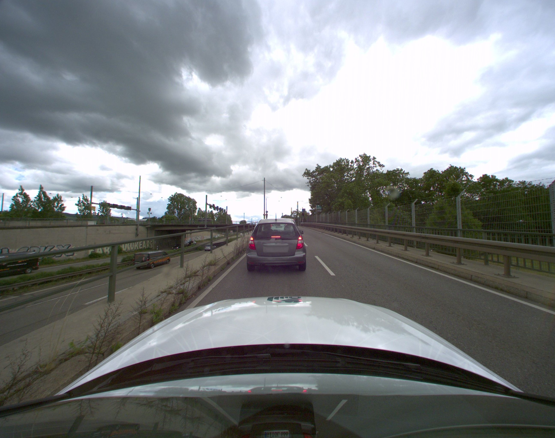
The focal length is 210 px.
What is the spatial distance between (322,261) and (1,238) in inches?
1574

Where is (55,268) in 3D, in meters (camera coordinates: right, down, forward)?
(-29.99, 6.60, 27.53)

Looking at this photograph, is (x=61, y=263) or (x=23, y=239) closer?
(x=23, y=239)

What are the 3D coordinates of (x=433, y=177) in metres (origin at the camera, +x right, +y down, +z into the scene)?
(44.83, -11.70, 61.10)

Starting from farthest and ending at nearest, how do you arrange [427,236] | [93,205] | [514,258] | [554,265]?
1. [93,205]
2. [427,236]
3. [514,258]
4. [554,265]

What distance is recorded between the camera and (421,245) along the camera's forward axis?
8.95 meters

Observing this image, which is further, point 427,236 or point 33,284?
point 33,284

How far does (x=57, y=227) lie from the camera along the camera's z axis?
31714 mm

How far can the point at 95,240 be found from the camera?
38626mm

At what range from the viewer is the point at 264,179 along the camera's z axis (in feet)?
170

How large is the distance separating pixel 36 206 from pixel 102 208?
11063 mm

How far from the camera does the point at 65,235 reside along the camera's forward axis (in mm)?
33114

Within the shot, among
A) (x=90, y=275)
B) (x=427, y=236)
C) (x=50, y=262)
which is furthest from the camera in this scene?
(x=50, y=262)

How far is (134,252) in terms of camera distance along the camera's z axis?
47296mm

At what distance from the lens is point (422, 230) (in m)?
8.84

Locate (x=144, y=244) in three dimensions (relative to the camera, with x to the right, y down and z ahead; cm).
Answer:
(-3476, 671, 5263)

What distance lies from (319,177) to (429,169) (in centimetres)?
4452

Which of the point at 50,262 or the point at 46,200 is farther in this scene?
the point at 46,200

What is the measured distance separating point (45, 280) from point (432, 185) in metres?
73.6

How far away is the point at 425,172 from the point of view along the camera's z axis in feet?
208

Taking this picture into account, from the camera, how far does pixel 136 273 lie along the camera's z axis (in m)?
22.0

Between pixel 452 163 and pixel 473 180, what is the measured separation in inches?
452

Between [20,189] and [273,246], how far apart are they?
186 ft
